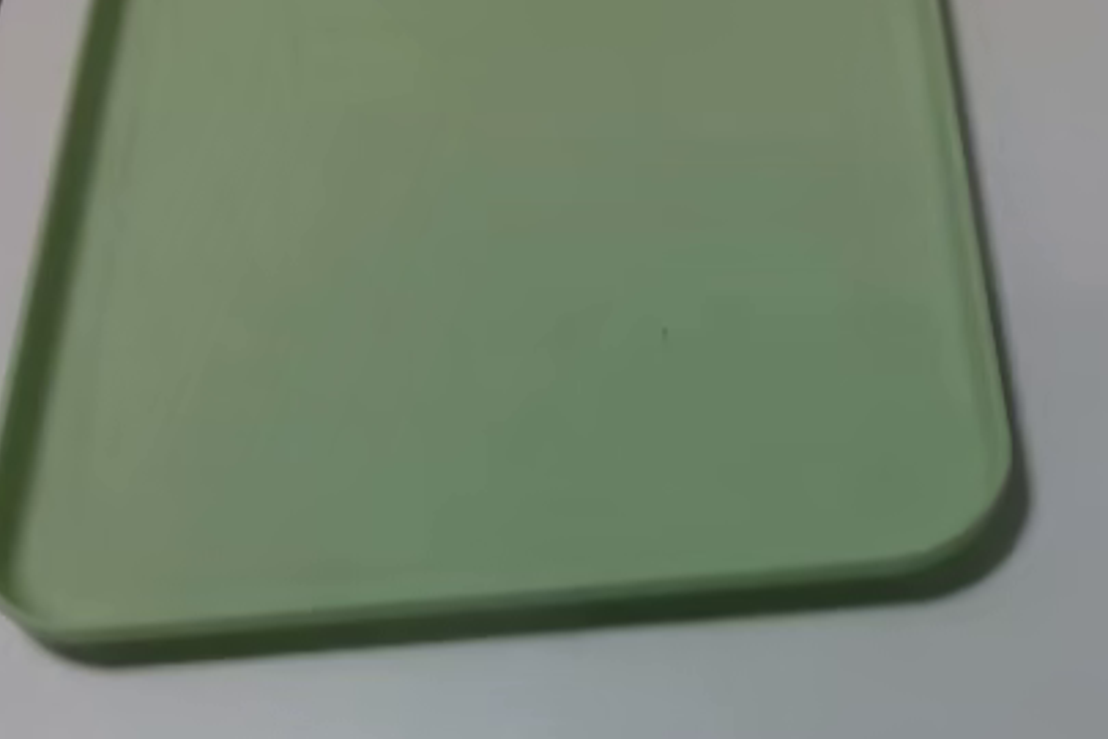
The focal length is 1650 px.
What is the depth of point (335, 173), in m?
0.483
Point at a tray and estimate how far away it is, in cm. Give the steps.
Pixel: (499, 294)
Opposite edges: (28, 299), (994, 299)
Size in the image = 994 - 28 = 966 px
Actual size: about 26.3 cm
Depth = focal length * actual size / size in the image = 1650 * 26.3 / 966 = 44.9 cm
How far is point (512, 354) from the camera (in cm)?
44.2
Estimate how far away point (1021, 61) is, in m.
0.486
